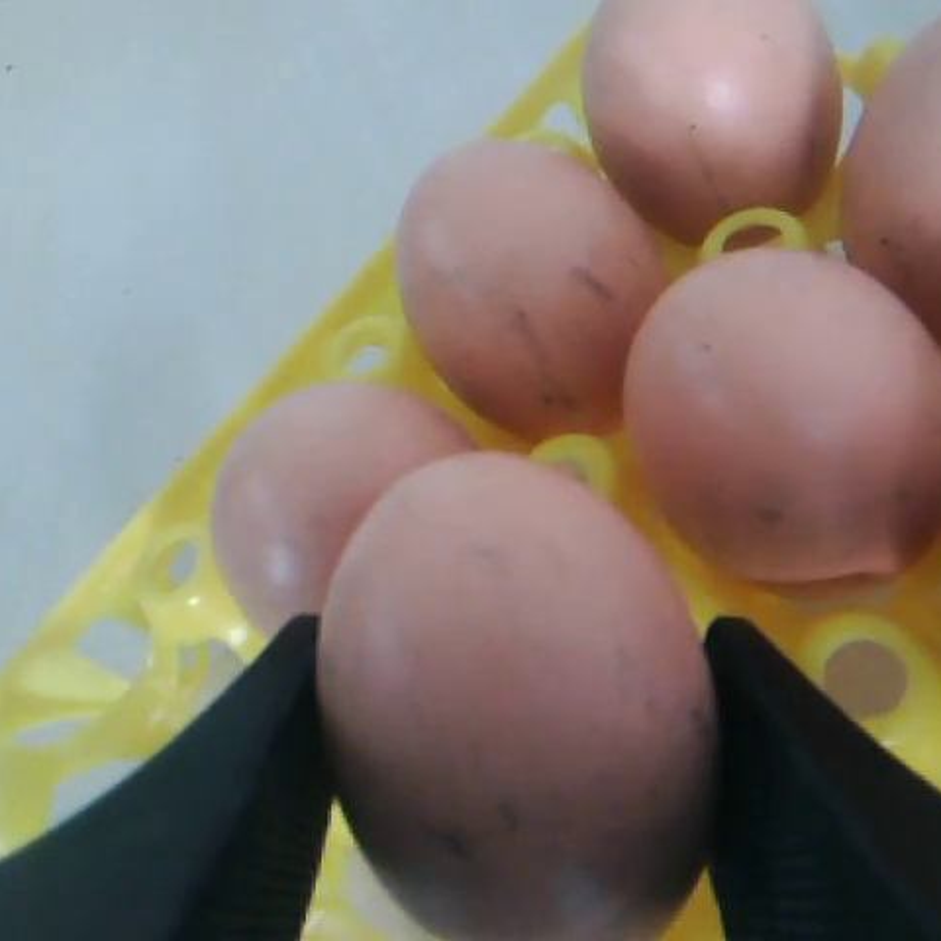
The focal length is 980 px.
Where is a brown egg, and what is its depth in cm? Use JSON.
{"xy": [514, 687], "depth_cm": 8.7}
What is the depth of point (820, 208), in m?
0.159
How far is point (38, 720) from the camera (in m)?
0.180
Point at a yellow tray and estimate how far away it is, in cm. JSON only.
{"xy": [120, 677], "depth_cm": 18.7}
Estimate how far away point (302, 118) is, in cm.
28.2
